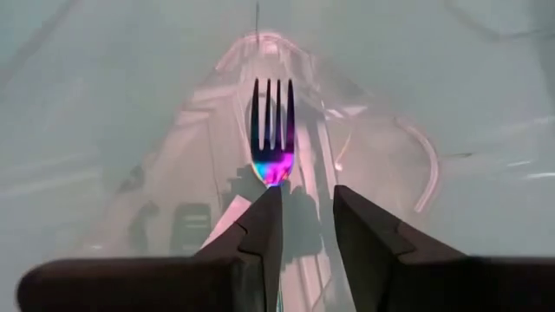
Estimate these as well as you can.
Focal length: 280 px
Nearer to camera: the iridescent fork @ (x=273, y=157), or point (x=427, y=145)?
iridescent fork @ (x=273, y=157)
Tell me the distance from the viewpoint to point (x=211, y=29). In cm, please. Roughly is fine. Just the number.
17
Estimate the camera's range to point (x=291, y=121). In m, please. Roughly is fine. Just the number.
0.15
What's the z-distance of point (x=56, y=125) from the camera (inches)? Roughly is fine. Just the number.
6
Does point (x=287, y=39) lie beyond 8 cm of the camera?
yes
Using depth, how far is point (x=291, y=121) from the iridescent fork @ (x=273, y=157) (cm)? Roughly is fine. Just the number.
2
